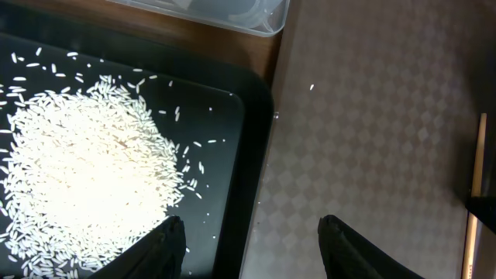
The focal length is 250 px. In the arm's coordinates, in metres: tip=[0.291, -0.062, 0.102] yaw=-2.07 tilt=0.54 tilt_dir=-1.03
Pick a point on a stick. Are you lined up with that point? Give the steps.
Stick: pixel (469, 263)
Where the gripper would land: (208, 181)
Error right in the picture ≈ 0.289 m
Error up in the picture ≈ -0.101 m
Picture right, in the arm's axes = (cos(yaw), sin(yaw)) = (cos(-2.07), sin(-2.07)) = (-0.479, -0.878)
Picture up, in the arm's axes = (-sin(yaw), cos(yaw)) = (0.878, -0.479)
Move = error right · picture right + error up · picture up = 0.289 · (-0.479, -0.878) + (-0.101) · (0.878, -0.479) = (-0.227, -0.205) m
Target = tip + move = (0.291, -0.062) + (-0.227, -0.205) = (0.064, -0.267) m
Length of the move = √((-0.227)² + (-0.205)²) = 0.306 m
Lined up (within 0.02 m)? 0.306 ≥ 0.02, so no
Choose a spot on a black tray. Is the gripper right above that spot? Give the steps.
Black tray: pixel (214, 84)
Where the gripper would land: (208, 181)
Error right in the picture ≈ 0.003 m
Error up in the picture ≈ 0.077 m
Picture right, in the arm's axes = (cos(yaw), sin(yaw)) = (cos(-2.07), sin(-2.07)) = (-0.479, -0.878)
Picture up, in the arm's axes = (-sin(yaw), cos(yaw)) = (0.878, -0.479)
Move = error right · picture right + error up · picture up = 0.003 · (-0.479, -0.878) + 0.077 · (0.878, -0.479) = (0.066, -0.040) m
Target = tip + move = (0.291, -0.062) + (0.066, -0.040) = (0.357, -0.102) m
Length of the move = √(0.066² + (-0.040)²) = 0.077 m
Lined up (within 0.02 m)? 0.077 ≥ 0.02, so no
